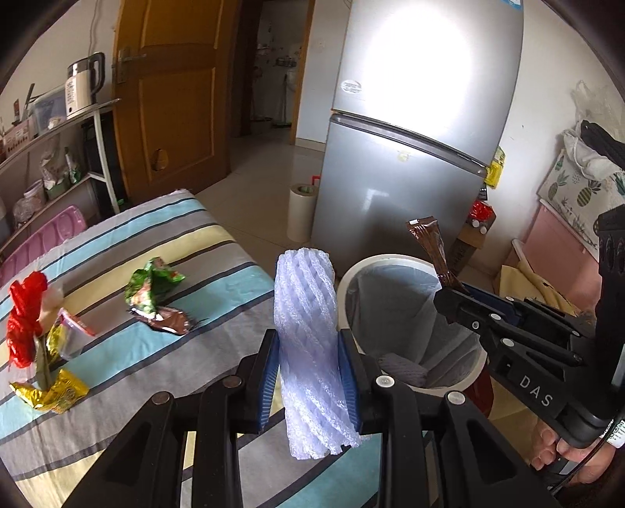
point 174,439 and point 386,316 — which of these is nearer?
point 174,439

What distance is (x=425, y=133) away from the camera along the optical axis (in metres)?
0.503

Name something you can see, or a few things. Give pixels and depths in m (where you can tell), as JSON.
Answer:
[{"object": "white foam net sleeve", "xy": [307, 313]}, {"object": "paper roll", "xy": [301, 211], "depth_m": 1.011}, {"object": "gold wrapper", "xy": [55, 391]}, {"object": "green wrapper", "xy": [152, 283], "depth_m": 0.189}, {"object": "striped table", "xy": [137, 371], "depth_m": 0.159}, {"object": "bin", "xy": [344, 289], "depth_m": 0.316}]

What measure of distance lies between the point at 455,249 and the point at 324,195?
2.284 feet

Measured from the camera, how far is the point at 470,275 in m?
1.124

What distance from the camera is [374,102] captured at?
51.1 centimetres

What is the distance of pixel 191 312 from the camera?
8.43 inches

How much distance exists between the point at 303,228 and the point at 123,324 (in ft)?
3.068

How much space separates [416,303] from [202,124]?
4.778 ft

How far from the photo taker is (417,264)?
382mm

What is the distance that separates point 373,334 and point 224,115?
5.095ft

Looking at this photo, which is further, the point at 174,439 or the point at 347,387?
the point at 347,387

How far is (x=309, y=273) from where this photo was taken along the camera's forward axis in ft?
0.425

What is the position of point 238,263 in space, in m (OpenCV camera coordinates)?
(-0.083, -0.011, 0.270)

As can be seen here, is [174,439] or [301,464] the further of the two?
[301,464]

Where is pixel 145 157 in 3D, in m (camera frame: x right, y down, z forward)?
(-0.826, -0.584, 0.894)

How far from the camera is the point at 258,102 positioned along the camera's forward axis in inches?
101.82

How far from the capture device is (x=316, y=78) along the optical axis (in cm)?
179.0
